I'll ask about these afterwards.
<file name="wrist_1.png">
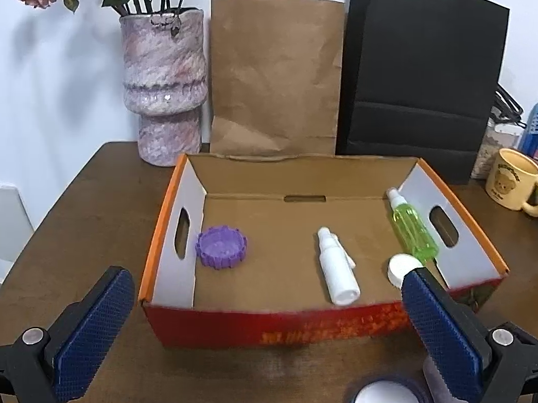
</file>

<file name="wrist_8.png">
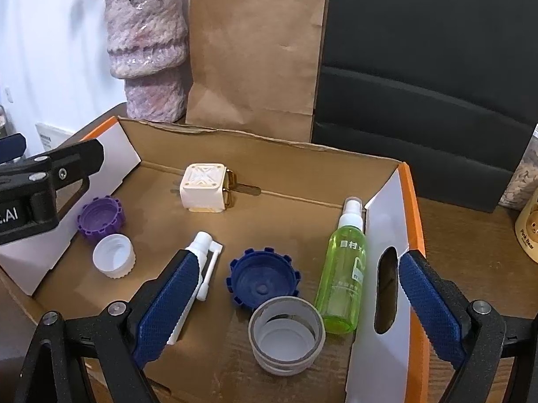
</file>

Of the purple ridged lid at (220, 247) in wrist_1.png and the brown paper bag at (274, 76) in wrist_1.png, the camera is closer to the purple ridged lid.
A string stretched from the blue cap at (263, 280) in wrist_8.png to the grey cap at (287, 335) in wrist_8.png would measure 5.0 cm.
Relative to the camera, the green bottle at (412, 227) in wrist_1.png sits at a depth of 35.4 cm.
